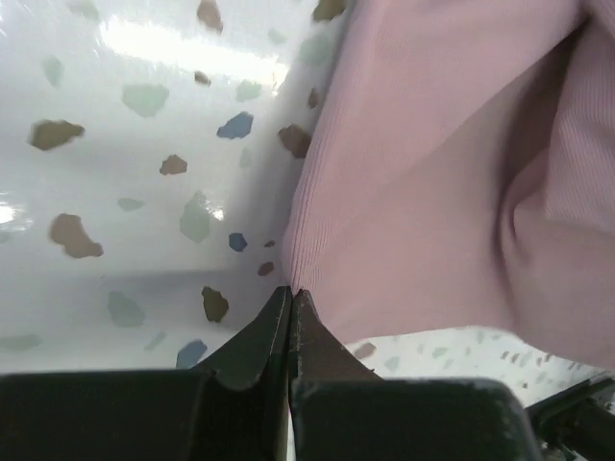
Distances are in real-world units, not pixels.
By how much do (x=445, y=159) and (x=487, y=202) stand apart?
0.185 ft

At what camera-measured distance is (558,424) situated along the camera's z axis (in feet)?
1.435

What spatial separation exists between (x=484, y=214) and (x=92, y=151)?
205mm

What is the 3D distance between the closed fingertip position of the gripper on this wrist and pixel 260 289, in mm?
36

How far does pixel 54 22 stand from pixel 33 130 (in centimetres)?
3.3

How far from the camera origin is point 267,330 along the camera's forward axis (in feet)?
0.321

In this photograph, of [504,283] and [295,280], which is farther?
[504,283]

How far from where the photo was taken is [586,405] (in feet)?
1.482

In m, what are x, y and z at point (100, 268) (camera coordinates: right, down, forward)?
(-0.080, 0.013, 0.140)

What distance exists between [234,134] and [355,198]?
0.056m

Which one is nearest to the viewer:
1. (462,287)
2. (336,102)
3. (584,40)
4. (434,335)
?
(336,102)

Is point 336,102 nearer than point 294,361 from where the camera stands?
No

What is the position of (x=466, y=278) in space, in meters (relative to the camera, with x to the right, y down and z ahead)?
(0.097, 0.028, 0.238)

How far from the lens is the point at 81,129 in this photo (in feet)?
0.407

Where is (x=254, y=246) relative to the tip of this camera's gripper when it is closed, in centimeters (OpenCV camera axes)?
(-1.9, -1.9, 2.3)

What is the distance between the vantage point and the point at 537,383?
0.393 metres

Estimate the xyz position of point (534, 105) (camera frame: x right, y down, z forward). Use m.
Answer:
(0.125, -0.073, 0.210)

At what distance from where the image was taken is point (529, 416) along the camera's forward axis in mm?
404

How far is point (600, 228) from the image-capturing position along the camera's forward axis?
19.0 cm

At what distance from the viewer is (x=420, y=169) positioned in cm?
17.9

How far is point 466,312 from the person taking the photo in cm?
25.1

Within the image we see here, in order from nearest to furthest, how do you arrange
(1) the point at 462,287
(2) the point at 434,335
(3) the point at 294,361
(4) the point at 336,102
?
(3) the point at 294,361
(4) the point at 336,102
(1) the point at 462,287
(2) the point at 434,335

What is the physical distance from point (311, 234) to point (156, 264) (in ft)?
0.210

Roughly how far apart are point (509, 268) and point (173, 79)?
21.7 centimetres

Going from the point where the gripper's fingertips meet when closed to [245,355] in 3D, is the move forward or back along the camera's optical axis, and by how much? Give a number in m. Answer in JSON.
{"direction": "back", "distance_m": 0.067}

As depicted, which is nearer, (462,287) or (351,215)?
(351,215)

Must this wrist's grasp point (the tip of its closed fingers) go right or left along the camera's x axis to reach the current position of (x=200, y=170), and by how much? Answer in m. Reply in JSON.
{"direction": "left", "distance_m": 0.037}
